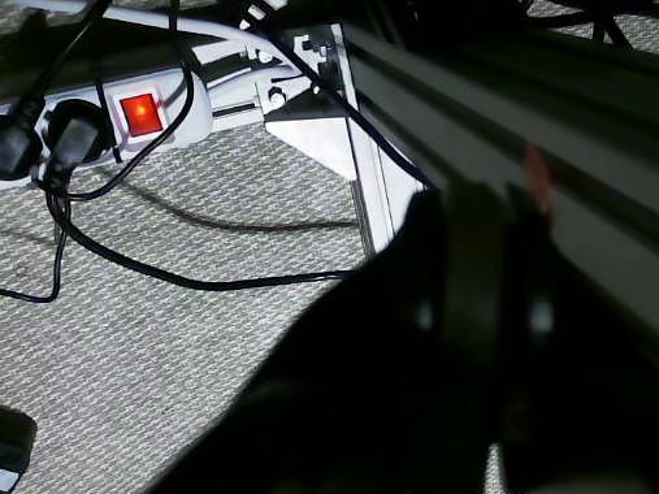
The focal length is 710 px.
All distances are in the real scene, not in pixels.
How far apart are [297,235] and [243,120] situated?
13.2 cm

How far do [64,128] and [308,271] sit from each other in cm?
23.4

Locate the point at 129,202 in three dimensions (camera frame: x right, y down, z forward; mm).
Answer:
(-157, -36, 614)

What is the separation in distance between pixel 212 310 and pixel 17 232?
0.164 meters

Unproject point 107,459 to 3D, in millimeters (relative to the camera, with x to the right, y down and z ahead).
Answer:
(-203, 201, 711)

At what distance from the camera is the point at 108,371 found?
2.214 ft

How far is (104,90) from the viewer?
52.6 centimetres

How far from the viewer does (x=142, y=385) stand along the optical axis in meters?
0.684

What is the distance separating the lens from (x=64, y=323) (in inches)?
25.60

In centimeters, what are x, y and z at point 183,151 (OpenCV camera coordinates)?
(-11.2, -7.7, 60.3)

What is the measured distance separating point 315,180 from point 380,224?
70 millimetres

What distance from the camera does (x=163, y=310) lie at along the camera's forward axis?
65.7 centimetres

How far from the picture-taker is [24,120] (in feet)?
1.716

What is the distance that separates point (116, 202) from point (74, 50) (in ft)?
0.409

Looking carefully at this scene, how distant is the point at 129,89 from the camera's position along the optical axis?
526mm

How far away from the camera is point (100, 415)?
691mm

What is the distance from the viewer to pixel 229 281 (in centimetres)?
65.6
